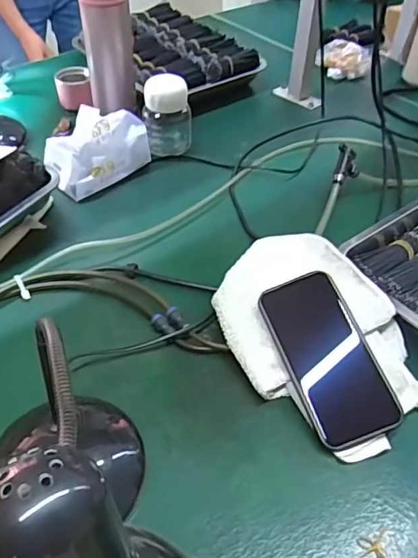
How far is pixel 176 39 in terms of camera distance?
98.2cm

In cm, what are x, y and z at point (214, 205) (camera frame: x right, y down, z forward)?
(0.7, -10.3, 72.0)

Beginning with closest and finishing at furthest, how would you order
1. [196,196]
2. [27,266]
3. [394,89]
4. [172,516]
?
1. [172,516]
2. [27,266]
3. [196,196]
4. [394,89]

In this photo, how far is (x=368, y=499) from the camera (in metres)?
0.434

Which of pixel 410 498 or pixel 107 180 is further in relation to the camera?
pixel 107 180

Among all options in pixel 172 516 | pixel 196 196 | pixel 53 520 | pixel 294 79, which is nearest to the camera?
pixel 53 520

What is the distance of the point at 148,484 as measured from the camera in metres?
0.441

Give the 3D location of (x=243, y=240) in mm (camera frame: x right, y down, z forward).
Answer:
(44, -50, 668)

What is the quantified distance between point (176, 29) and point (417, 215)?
0.641 metres

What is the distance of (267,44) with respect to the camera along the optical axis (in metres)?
1.031

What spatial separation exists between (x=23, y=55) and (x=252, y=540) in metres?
1.416

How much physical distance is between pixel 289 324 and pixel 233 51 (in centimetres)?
64.0

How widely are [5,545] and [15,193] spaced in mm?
519

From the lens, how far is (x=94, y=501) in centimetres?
19.8

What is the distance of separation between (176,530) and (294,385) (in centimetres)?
16.7

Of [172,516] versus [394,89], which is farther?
[394,89]

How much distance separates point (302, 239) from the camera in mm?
607

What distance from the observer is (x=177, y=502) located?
0.435m

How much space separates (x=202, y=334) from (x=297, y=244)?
15.4 cm

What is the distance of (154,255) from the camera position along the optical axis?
0.632 m

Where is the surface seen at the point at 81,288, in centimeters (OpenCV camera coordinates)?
(-15.1, 1.0, 60.0)

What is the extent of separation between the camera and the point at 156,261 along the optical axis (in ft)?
2.044

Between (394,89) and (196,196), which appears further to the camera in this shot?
(394,89)
